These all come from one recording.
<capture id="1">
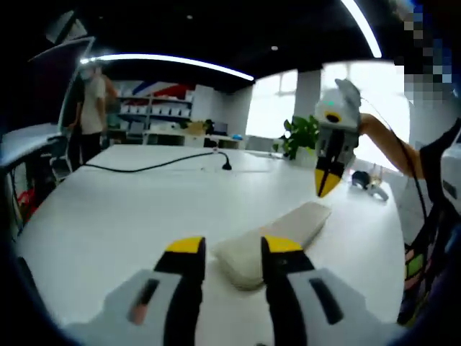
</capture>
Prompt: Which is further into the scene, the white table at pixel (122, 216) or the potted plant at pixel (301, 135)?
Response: The potted plant

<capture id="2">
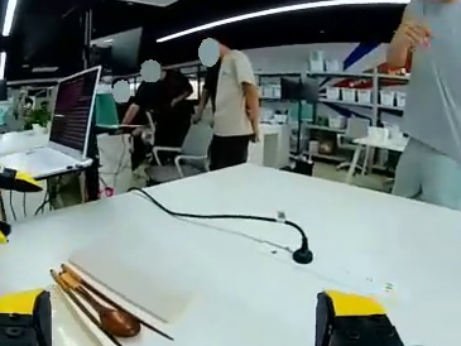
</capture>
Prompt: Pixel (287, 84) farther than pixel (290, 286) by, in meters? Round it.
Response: About 3.3 metres

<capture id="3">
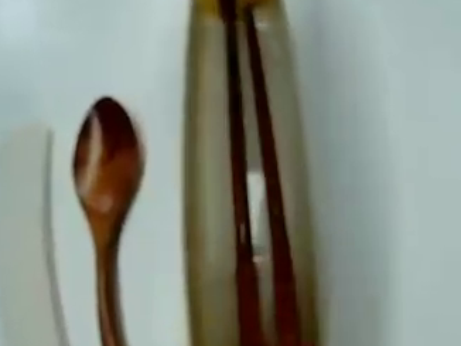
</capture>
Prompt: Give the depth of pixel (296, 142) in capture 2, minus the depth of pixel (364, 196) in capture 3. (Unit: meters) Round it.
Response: 4.3 metres

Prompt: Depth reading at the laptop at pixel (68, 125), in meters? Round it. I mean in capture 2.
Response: About 0.6 metres

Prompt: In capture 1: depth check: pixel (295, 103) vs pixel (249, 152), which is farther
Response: Pixel (295, 103)

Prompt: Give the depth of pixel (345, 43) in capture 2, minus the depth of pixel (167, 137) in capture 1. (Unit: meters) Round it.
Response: 1.4 metres

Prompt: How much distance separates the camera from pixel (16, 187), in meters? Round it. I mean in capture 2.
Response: About 0.3 metres

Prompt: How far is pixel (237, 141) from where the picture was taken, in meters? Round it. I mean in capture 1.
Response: About 3.4 metres

